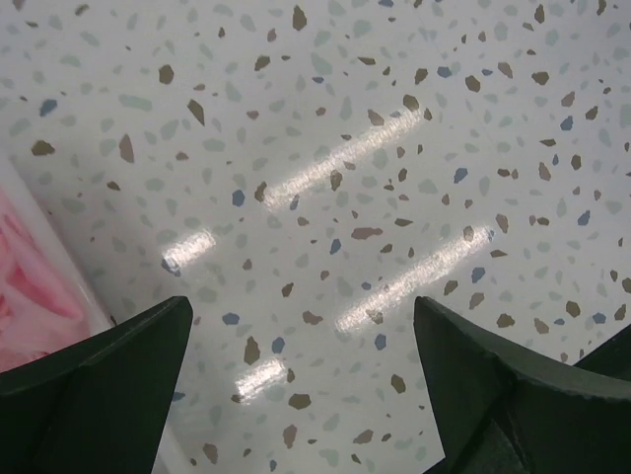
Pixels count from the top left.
<question>fingertips to the pink cloth at (x=42, y=318), forward component along the tool axis only? Report lengths in centimeters. A rough figure will do.</question>
<answer>4 cm.</answer>
<question>I need to line up with the pink cloth at (x=42, y=318). How far sideways? Report lengths in centimeters. A rough figure will do.</question>
<answer>16 cm to the left.</answer>
